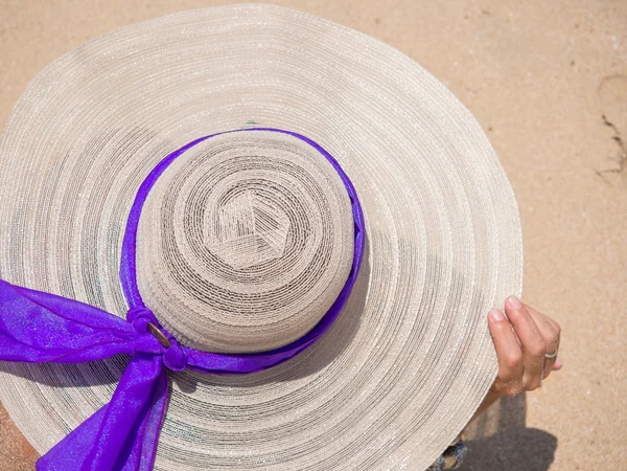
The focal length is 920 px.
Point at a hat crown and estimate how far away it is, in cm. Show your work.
Location: (246, 243)
Edges: (175, 335), (315, 149)
Apparent size = sqrt((315 - 175)**2 + (335 - 149)**2) = 233 px
Real size ~ 18.0 cm
Depth = focal length * real size / apparent size = 920 * 18.0 / 233 = 71.1 cm
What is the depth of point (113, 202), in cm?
79.6
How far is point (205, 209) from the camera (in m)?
0.70
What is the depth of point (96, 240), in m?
0.79
